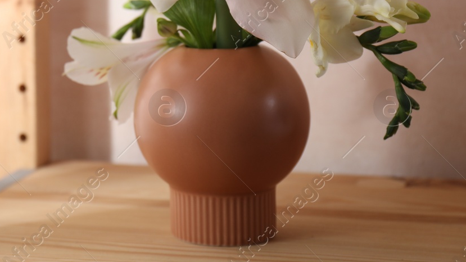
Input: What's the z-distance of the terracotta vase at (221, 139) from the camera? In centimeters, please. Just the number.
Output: 66
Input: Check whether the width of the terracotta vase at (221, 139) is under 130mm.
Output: yes
